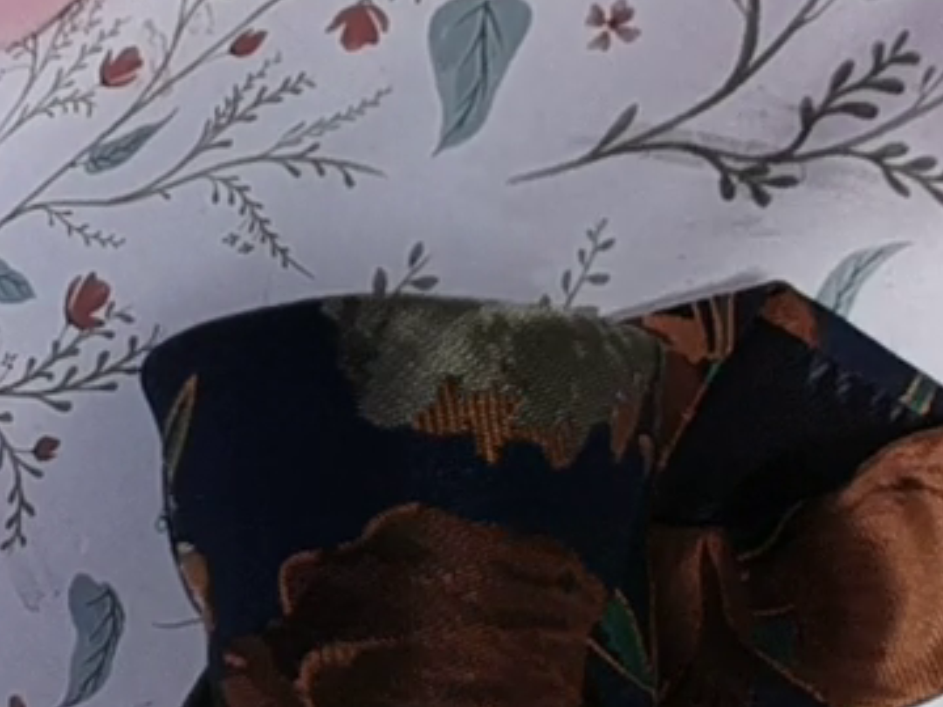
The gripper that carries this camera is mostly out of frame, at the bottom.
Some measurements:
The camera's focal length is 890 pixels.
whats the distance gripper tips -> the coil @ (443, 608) 0.037 m
